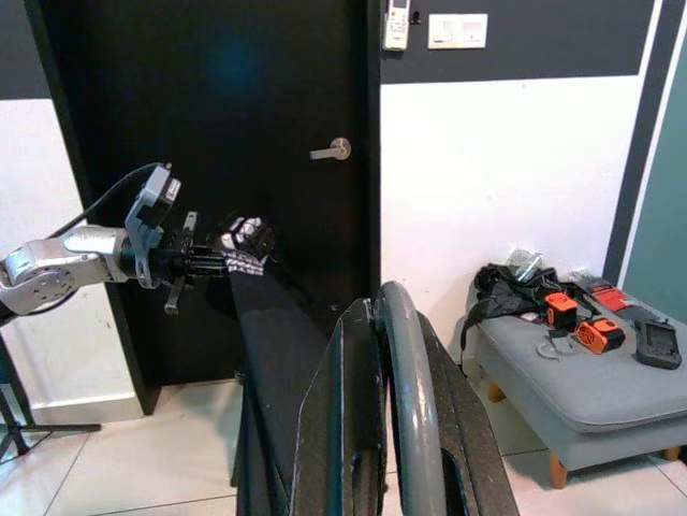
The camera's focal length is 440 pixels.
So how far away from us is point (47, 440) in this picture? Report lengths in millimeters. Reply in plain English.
The depth of point (47, 440) is 1391mm.
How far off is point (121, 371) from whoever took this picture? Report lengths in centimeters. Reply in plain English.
From where the picture was taken, point (121, 371) is about 137.3cm away.
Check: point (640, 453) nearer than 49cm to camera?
no
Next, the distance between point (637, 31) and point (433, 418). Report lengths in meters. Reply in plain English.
The real-world distance between point (637, 31) and point (433, 418) is approximately 1.502m.
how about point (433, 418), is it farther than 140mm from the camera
no
